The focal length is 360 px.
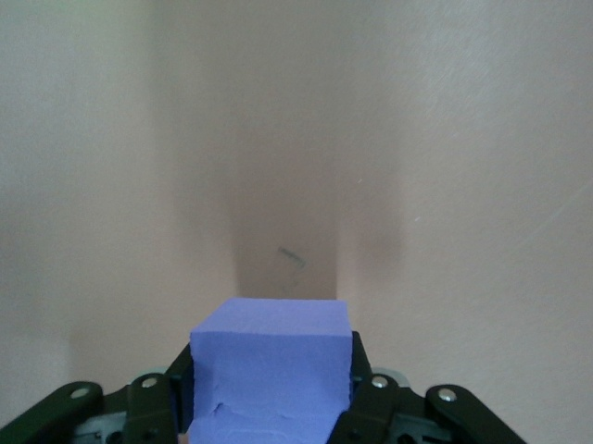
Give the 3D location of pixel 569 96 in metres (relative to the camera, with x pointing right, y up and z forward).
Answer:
(0.148, 0.071, 0.195)

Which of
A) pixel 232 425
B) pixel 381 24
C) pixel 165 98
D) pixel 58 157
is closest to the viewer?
pixel 232 425

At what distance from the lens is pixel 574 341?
19.3 cm

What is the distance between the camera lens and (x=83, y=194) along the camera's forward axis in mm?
270

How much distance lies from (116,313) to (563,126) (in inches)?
12.24

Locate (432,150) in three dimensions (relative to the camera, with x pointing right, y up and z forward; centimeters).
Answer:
(7.9, 4.5, 21.2)

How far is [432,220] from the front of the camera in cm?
21.1

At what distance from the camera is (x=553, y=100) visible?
0.646 feet

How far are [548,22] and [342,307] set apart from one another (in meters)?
0.194

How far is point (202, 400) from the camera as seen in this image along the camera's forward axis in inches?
5.08

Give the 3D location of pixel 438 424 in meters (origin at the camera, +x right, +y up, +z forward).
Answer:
(0.040, -0.056, 0.101)

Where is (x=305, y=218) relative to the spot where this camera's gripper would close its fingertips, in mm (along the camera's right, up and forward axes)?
(14, 67, 65)

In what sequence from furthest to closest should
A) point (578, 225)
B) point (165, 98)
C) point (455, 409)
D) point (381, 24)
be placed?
point (165, 98) → point (381, 24) → point (578, 225) → point (455, 409)

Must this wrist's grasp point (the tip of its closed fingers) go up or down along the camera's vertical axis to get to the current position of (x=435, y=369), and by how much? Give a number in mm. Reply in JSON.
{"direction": "down", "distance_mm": 22}

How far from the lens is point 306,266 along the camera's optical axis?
0.751ft

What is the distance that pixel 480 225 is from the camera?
0.205m

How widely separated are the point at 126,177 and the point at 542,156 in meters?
0.269

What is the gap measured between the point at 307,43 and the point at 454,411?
0.218m

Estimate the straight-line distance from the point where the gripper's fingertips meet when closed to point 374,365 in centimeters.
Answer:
8.1

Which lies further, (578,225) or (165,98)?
(165,98)

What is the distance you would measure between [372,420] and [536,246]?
0.162 meters

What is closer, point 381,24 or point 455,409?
point 455,409

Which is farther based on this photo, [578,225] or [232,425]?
[578,225]

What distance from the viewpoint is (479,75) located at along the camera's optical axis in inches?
8.11

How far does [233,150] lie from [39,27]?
0.196 metres

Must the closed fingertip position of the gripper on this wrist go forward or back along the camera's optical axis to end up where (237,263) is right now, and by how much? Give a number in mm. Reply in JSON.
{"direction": "forward", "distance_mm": 76}

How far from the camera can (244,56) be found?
0.241m
